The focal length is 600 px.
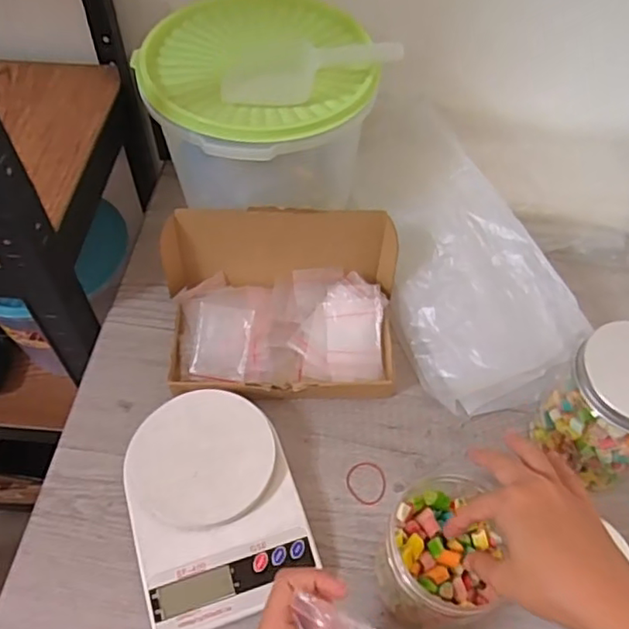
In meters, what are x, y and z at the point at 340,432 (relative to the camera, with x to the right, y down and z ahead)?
(0.023, 0.106, 0.538)

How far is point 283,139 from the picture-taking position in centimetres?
48.8

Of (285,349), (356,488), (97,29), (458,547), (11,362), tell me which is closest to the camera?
(458,547)

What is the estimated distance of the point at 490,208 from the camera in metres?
0.59

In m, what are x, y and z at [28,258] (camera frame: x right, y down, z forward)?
(-0.247, -0.048, 0.516)

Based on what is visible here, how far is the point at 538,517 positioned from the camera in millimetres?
342

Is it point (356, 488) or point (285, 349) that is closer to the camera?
point (356, 488)

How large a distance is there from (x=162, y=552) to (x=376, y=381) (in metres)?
0.23

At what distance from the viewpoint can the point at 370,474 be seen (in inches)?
20.26

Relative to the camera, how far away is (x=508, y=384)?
0.55 metres

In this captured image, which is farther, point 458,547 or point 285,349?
point 285,349

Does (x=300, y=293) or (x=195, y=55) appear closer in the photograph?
(x=195, y=55)

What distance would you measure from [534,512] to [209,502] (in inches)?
9.53

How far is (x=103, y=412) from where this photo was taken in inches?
21.50

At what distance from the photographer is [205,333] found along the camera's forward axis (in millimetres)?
559

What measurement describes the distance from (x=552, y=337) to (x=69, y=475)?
442 millimetres

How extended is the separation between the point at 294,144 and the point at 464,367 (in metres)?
0.26

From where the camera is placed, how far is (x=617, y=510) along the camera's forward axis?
1.627 feet

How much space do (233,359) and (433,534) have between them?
24.0 cm

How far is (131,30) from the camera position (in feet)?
2.19

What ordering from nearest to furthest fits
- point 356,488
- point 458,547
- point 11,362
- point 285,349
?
point 458,547
point 356,488
point 285,349
point 11,362

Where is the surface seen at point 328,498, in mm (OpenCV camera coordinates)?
(11, 154, 501)

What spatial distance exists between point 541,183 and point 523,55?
0.550 ft
